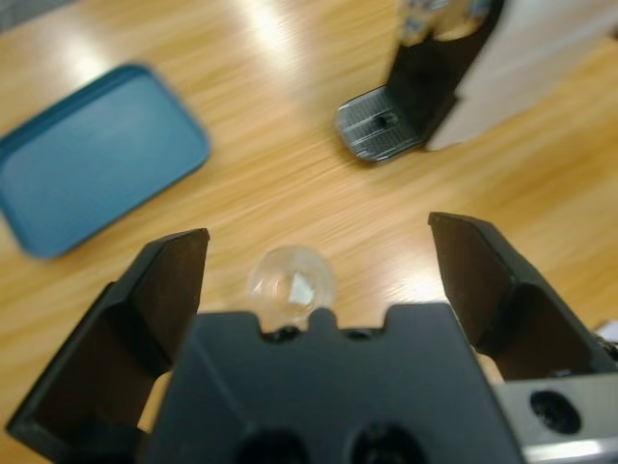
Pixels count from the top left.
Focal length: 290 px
> Determine whether pixel (496,28) is positioned at a distance of less than 30 centimetres from the camera.
Options: Yes | No
Yes
> depth from camera for pixel (459,171)
Options: 35.9 centimetres | 71.5 centimetres
35.9 centimetres
> What distance is there between pixel (496,28) and pixel (473,125)?
Options: 46.9 centimetres | 26.4 centimetres | 14.8 centimetres | 8.4 centimetres
14.8 centimetres
> what is distance of pixel (162,139) to the camera
Options: 364.4 centimetres | 166.1 centimetres | 34.5 centimetres | 75.7 centimetres
34.5 centimetres
> distance from camera to pixel (555,269)?
Options: 120.9 centimetres | 18.0 centimetres | 34.0 centimetres | 64.1 centimetres
34.0 centimetres
